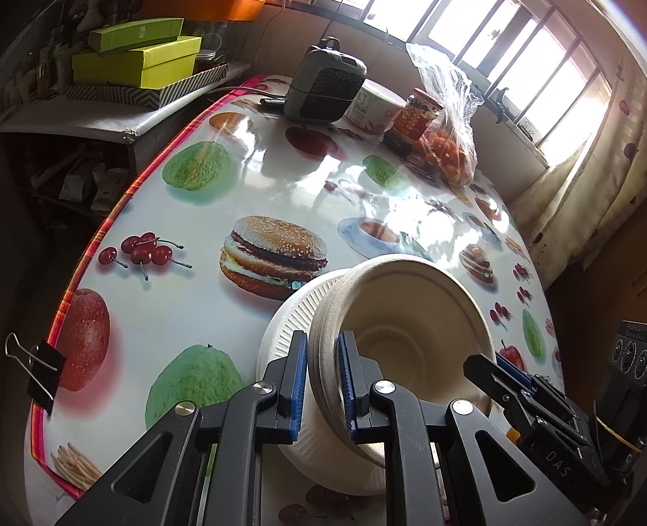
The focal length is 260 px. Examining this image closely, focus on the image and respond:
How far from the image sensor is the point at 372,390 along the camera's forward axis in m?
0.076

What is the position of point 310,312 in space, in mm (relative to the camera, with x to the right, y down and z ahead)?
(-9, 33, 170)

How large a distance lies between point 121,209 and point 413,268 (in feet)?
0.835

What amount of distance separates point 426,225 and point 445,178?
215mm

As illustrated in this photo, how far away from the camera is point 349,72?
0.305 meters

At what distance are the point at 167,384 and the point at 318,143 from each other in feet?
1.165

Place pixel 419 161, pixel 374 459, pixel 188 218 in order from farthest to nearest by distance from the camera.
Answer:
pixel 419 161
pixel 188 218
pixel 374 459

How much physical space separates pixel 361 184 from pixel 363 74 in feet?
0.642

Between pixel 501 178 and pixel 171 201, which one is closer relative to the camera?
pixel 171 201

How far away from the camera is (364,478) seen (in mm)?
120

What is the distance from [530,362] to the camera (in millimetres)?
284

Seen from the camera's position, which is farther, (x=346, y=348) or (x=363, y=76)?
(x=363, y=76)

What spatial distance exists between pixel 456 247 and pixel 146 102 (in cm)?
54.1

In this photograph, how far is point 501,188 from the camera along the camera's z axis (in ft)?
2.388

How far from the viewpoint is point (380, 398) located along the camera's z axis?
72 mm

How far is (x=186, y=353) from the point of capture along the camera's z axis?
0.481ft

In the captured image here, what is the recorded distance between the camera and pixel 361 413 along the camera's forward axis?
69 mm

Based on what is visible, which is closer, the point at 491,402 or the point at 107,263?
the point at 491,402

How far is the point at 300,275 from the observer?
21.7cm

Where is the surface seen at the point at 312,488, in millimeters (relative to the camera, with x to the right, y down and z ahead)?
(-7, 153, 123)

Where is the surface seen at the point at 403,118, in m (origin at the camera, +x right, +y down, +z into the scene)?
(0.148, -0.270, 0.402)

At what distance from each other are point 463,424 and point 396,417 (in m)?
0.021

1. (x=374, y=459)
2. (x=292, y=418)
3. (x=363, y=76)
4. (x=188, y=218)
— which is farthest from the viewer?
(x=363, y=76)
